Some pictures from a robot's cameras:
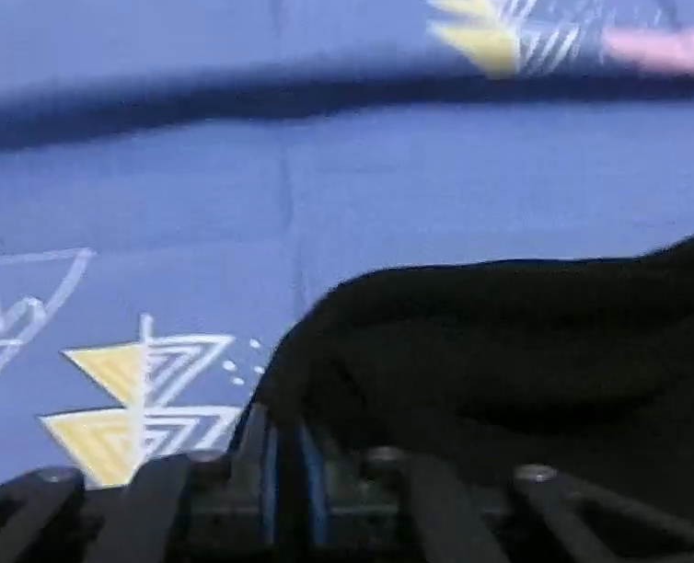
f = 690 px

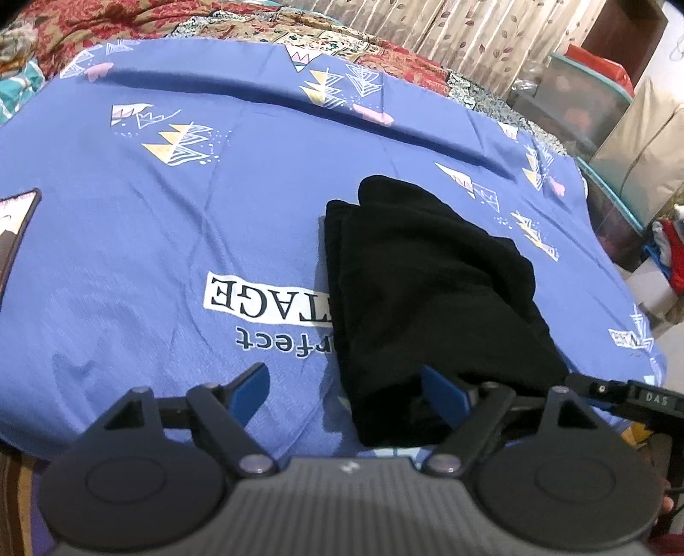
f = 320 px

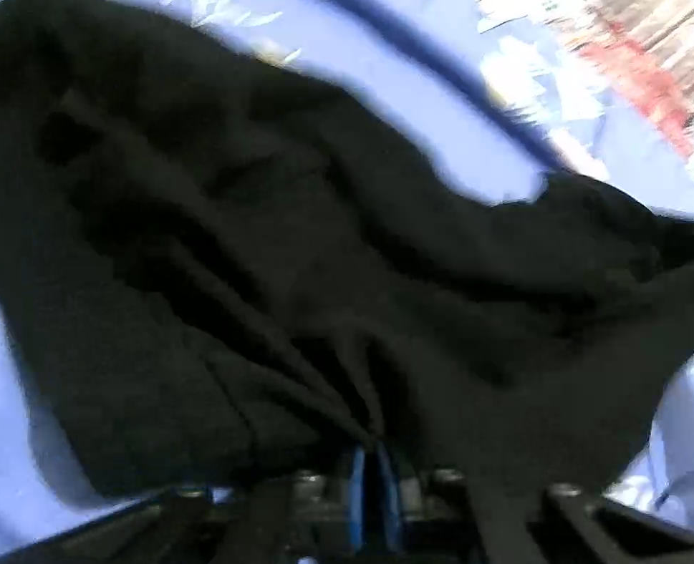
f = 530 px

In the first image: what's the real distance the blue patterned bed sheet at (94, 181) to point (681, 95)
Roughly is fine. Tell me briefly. Close to 36 cm.
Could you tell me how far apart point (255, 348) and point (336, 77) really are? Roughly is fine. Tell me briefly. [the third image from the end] Around 19 cm.
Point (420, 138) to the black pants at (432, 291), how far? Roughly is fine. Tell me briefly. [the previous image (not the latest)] The distance is about 48 cm.
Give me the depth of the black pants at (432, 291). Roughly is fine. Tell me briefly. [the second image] About 22 cm from the camera.
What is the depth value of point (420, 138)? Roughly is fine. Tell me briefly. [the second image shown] The camera is 58 cm from point (420, 138).
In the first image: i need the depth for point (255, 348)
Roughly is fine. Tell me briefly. About 26 cm.
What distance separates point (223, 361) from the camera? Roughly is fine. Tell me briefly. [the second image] It's about 19 cm away.
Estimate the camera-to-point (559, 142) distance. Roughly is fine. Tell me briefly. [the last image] The depth is 46 cm.
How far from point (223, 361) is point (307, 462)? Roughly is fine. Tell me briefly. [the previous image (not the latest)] It comes to 15 cm.
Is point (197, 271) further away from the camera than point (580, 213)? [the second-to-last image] No.
